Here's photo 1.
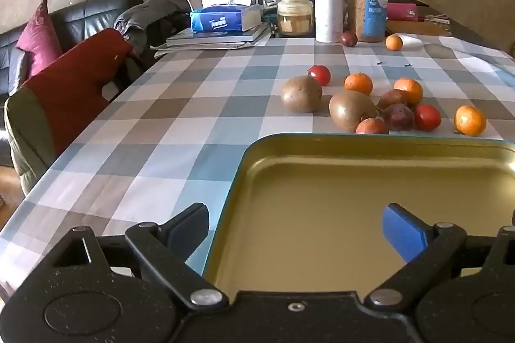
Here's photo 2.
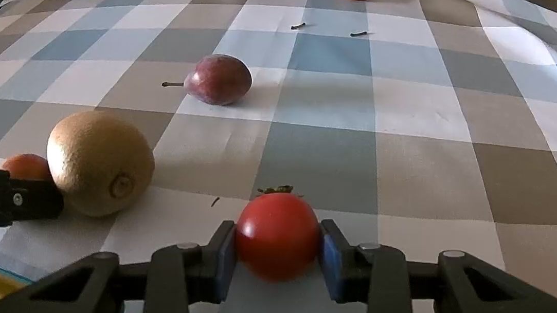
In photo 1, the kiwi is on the right.
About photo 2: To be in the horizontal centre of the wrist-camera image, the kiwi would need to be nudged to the right.
